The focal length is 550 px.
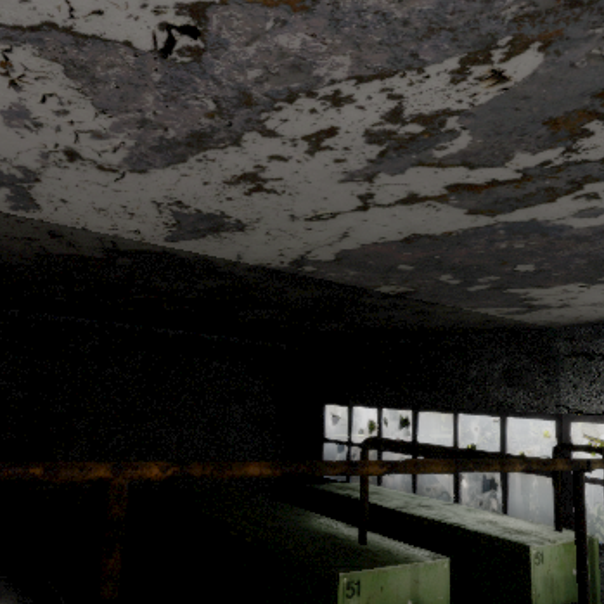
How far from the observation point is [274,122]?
380 cm

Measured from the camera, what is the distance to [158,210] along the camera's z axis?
572 centimetres

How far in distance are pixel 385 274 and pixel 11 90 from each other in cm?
572

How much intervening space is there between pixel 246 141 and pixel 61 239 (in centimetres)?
403

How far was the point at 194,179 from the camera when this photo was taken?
15.9 feet

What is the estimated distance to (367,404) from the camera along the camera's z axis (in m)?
16.8

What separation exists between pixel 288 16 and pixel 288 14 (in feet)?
0.05

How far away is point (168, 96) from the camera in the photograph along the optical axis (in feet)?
11.5

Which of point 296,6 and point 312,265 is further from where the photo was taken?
point 312,265

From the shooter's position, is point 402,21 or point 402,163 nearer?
point 402,21

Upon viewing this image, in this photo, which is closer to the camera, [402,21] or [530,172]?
[402,21]

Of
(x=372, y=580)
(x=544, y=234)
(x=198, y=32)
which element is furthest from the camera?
(x=372, y=580)

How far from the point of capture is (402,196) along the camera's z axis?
5113 mm

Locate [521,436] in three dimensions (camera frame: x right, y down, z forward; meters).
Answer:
(8.54, 5.28, 22.81)

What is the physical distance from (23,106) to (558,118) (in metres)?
3.57

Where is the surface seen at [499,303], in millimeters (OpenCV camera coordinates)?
(3390, 9, 10004)

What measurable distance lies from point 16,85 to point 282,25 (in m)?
1.84

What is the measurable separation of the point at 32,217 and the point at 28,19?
377 centimetres

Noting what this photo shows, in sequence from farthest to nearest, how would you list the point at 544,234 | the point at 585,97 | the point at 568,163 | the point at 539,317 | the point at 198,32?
the point at 539,317
the point at 544,234
the point at 568,163
the point at 585,97
the point at 198,32

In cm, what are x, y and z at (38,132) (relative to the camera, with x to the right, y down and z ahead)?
(-202, -130, 403)

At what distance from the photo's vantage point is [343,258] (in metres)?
7.39

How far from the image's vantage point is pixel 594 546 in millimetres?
10300

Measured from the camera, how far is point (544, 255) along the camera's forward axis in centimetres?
685
